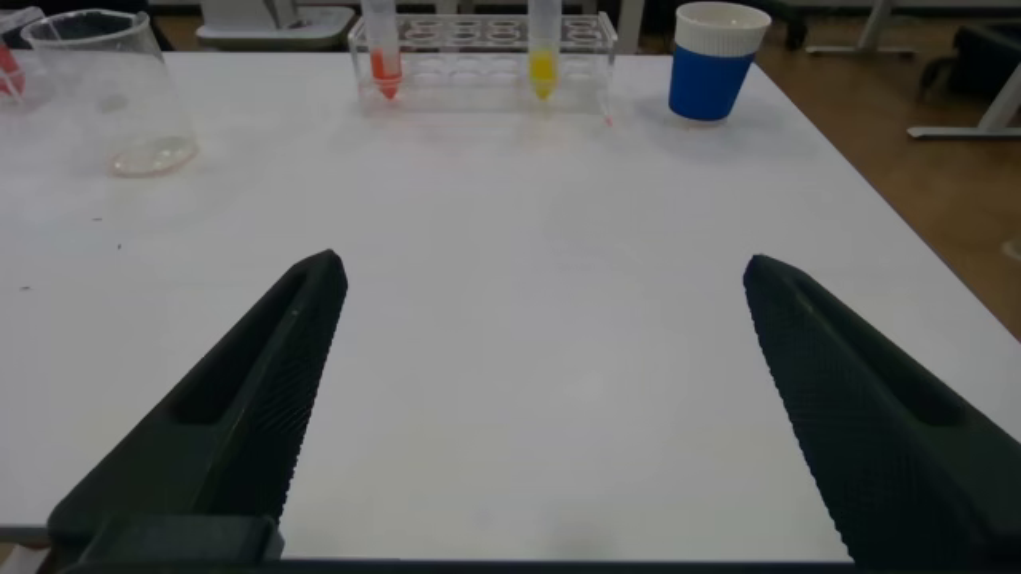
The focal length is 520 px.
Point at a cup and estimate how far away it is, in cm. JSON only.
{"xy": [721, 29], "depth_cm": 41.6}
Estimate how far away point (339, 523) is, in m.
0.221
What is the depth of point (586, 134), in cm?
47.8
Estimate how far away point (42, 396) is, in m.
0.266
